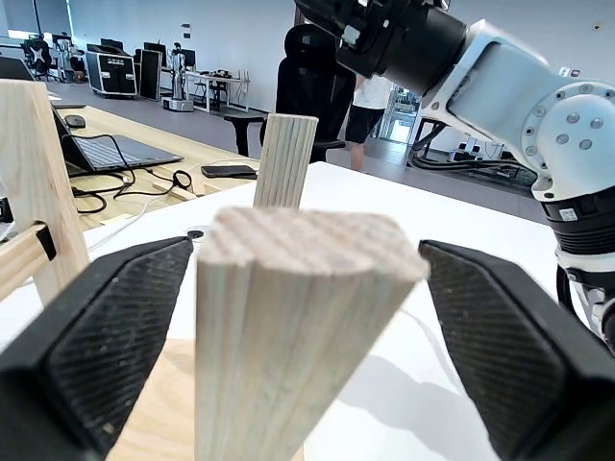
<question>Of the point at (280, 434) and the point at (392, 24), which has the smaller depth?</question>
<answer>the point at (280, 434)</answer>
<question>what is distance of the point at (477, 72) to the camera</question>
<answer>approx. 7.4 inches</answer>
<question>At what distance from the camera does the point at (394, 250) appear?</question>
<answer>approx. 3.1 inches</answer>
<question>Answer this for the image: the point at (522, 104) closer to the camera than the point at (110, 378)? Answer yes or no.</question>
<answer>no</answer>
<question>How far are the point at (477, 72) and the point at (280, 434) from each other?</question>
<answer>approx. 9.0 inches</answer>
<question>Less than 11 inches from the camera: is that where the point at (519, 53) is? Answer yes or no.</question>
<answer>yes</answer>
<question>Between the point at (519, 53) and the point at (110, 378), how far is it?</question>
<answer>approx. 9.8 inches</answer>
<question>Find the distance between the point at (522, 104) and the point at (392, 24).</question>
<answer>approx. 3.8 inches</answer>
